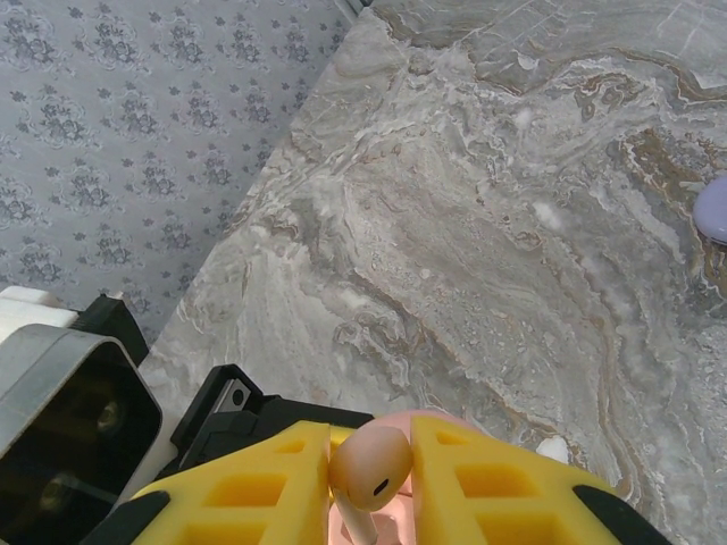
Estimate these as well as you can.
<question>Is it the case that point (106, 324) is closer to the camera than the rounded bulb at pixel (369, 468)?</question>
<answer>No</answer>
<question>I need to know which is nearer the camera, point (667, 200) or point (499, 44).</question>
<answer>Point (667, 200)</answer>
<question>I'd like to know how much farther point (214, 206) is than point (72, 89) from where the camera is. I need it in centimetres.</question>
<answer>16.4 centimetres</answer>
<question>Looking at this photo, is point (298, 483) or point (11, 269) farther from where the picture was taken?</question>
<answer>Point (11, 269)</answer>
<question>The rounded bulb at pixel (369, 468) to point (11, 269), how far? I need it in centimetres.</question>
<answer>63.5 centimetres</answer>
<question>Not the pixel distance, the real one: how far is point (214, 206) from point (667, 200)? I need it in centimetres.</question>
<answer>59.2 centimetres</answer>
